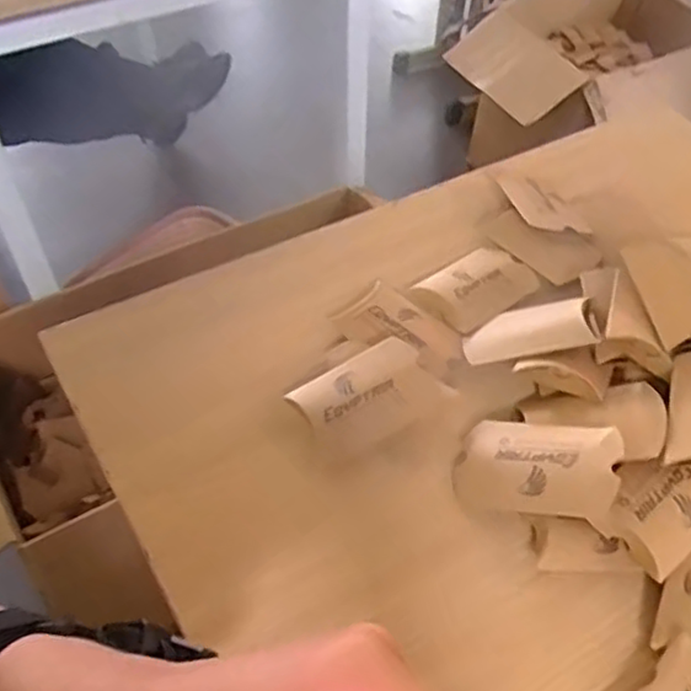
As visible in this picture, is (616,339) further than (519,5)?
No

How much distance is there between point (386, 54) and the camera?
97.04 inches

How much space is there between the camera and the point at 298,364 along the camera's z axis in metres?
0.485

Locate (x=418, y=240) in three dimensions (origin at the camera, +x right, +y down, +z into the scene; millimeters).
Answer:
(58, -81, 578)

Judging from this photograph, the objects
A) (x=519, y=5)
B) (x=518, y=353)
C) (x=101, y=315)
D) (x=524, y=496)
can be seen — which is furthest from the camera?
(x=519, y=5)

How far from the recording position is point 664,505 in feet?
1.278

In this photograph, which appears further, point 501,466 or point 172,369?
point 172,369

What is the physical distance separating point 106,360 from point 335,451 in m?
0.165

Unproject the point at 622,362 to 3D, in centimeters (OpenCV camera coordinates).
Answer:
(17.9, 1.1, 46.5)

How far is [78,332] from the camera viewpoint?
0.502 meters

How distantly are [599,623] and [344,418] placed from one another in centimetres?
18.2

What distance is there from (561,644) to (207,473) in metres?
0.221

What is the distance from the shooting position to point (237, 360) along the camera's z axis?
482mm

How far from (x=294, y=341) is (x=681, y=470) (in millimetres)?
254

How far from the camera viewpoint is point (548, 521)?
1.308ft

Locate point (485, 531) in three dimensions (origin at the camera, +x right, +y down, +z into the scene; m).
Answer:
(0.079, 0.106, 0.406)

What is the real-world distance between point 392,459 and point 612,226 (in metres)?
0.275

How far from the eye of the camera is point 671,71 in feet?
4.752

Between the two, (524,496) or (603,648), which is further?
(524,496)

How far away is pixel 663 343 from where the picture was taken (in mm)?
440

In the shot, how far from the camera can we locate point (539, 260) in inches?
21.70

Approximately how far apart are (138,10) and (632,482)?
831mm

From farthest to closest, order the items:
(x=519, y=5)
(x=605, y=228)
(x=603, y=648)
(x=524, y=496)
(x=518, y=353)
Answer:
(x=519, y=5) → (x=605, y=228) → (x=518, y=353) → (x=524, y=496) → (x=603, y=648)
